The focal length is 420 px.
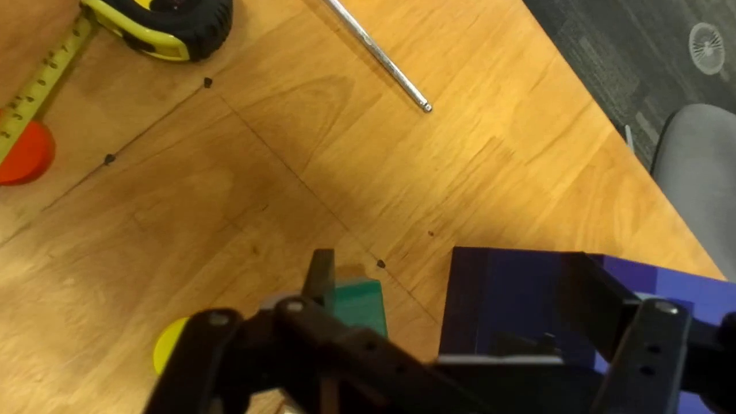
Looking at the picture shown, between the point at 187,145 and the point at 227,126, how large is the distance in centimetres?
2.5

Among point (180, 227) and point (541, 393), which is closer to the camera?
point (541, 393)

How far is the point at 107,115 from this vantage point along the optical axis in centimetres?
22.6

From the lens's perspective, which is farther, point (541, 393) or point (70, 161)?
point (70, 161)

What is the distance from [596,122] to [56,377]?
1.319ft

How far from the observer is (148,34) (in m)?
0.203

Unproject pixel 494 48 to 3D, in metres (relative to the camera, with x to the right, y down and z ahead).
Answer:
(0.094, -0.121, 0.317)

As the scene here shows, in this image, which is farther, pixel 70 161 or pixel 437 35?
pixel 437 35

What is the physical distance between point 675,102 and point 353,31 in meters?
1.786

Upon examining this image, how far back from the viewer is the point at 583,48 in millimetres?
1459

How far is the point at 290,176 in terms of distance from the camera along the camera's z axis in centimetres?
25.9

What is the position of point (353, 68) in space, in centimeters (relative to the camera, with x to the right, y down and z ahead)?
(-1.1, -9.3, 27.7)

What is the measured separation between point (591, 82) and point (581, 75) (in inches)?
1.90

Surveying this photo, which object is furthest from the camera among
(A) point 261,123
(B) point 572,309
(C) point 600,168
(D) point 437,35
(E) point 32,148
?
(C) point 600,168

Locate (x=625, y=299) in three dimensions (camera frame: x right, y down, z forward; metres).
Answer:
(0.076, 0.027, 0.125)

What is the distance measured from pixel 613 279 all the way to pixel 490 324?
0.364 ft

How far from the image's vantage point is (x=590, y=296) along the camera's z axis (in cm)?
13.9

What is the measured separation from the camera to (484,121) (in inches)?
12.24

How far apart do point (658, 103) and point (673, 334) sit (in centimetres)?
182.1

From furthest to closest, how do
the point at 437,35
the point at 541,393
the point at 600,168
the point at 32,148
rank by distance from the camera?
the point at 600,168, the point at 437,35, the point at 32,148, the point at 541,393

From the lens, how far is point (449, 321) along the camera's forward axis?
0.918ft

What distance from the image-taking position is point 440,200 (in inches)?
11.61

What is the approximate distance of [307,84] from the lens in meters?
0.266
